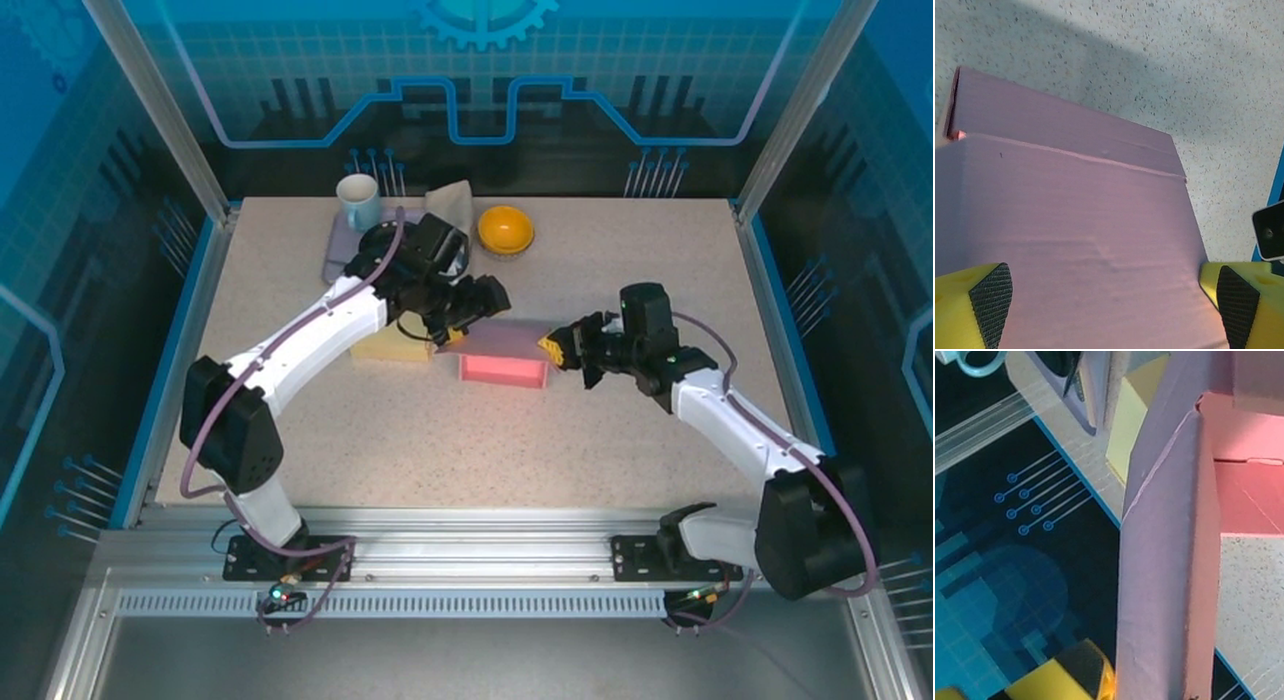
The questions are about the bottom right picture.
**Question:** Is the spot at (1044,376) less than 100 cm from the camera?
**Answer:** yes

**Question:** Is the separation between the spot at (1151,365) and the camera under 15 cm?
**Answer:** no

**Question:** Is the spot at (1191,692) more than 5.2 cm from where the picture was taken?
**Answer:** yes

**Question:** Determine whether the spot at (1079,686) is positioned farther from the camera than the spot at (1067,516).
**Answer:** no

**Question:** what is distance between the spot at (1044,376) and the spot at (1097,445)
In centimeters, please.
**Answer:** around 10.5 cm

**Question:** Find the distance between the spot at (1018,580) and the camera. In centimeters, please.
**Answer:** around 82.1 cm

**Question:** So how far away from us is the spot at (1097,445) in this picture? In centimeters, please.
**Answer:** around 61.7 cm

